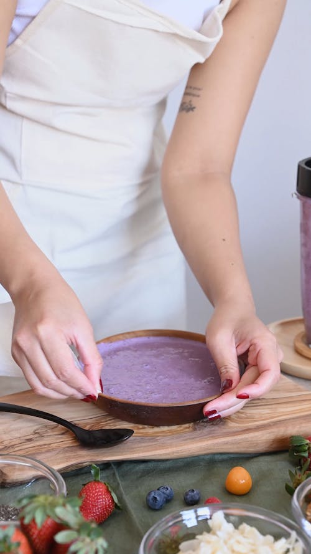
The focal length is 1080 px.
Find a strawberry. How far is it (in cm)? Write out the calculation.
Location: (97, 498)
Edges: (93, 463), (99, 523)
Size in the image = sqrt((99 - 93)**2 + (523 - 463)**2) = 60 px
Actual size ~ 5.7 cm
Depth = focal length * actual size / size in the image = 1080 * 5.7 / 60 = 102.6 cm
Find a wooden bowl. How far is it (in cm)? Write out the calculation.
Location: (157, 376)
Edges: (101, 375), (219, 379)
Size in the image = sqrt((219 - 101)**2 + (379 - 375)**2) = 118 px
Actual size ~ 13.7 cm
Depth = focal length * actual size / size in the image = 1080 * 13.7 / 118 = 125.4 cm
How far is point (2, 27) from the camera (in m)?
1.178
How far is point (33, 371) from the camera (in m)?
1.141
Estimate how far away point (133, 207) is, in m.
1.536
